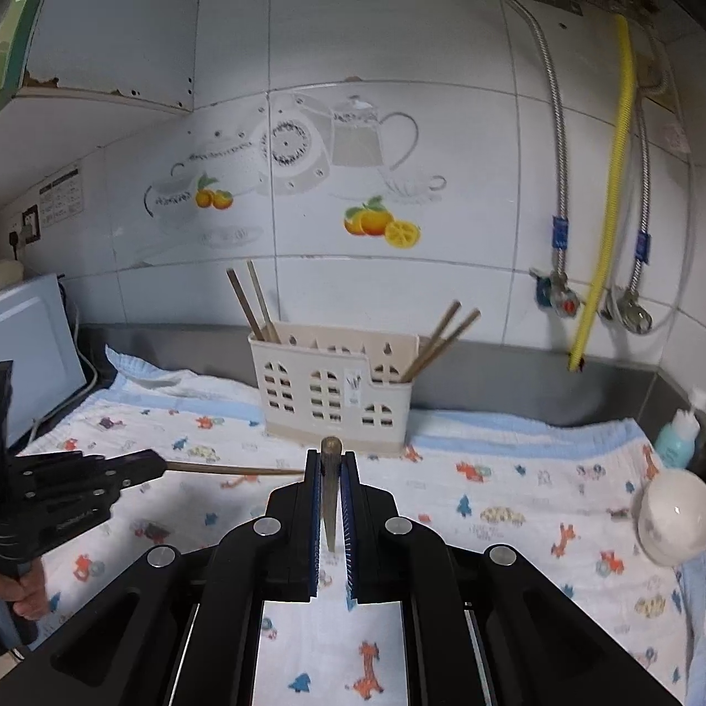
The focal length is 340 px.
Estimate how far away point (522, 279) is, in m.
0.388
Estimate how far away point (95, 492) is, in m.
0.164
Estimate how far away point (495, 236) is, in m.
0.372
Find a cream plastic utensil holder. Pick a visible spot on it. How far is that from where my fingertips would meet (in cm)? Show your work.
Where the fingertips would meet: pixel (328, 469), depth ~ 12.9 cm
Cream plastic utensil holder: pixel (325, 382), depth ~ 38.0 cm
Ahead = object depth - fingertip depth = 38.0 - 12.9 = 25.1 cm
Right of the fingertips ~ -0.1 cm
Down from the fingertips ~ -2.9 cm
Distance = sqrt(ahead**2 + right**2 + down**2) = sqrt(25.1**2 + (-0.1)**2 + (-2.9)**2) = 25.3 cm
